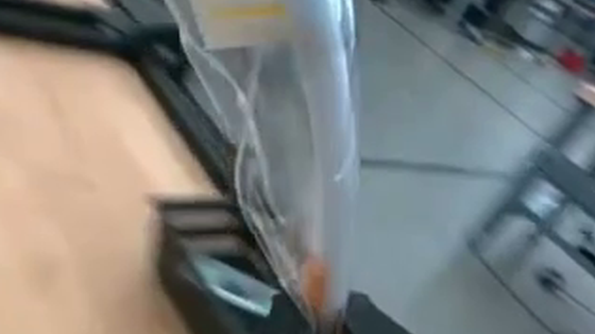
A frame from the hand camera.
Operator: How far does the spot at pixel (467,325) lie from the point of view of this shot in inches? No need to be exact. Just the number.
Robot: 88
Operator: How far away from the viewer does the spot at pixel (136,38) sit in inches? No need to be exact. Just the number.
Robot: 27
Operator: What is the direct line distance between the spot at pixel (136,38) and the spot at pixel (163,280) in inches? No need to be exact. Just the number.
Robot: 14
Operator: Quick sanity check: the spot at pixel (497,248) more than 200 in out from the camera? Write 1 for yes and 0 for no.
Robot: 0
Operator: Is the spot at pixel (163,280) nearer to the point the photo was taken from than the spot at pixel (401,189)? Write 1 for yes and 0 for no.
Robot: 1
